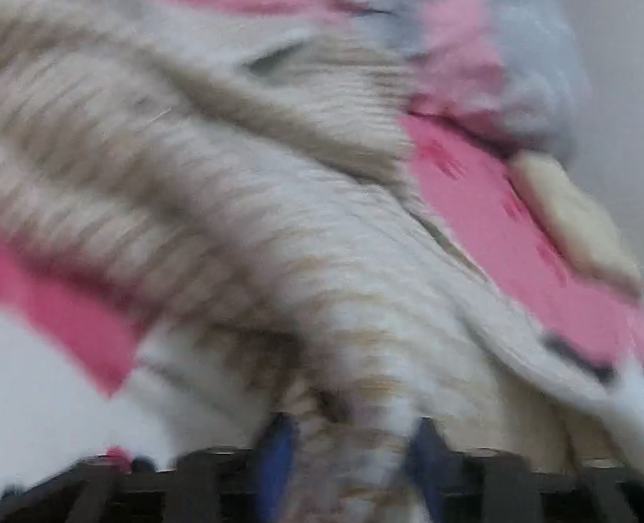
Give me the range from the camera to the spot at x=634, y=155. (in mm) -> The depth is 1535 millimetres.
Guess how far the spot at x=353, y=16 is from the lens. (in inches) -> Estimated at 26.2 inches.
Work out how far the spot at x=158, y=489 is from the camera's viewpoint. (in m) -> I'd estimate 0.084 metres.
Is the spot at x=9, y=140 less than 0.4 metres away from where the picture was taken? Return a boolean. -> True
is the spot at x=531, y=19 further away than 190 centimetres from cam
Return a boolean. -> False
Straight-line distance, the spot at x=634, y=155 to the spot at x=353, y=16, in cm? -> It's about 130.5 centimetres.
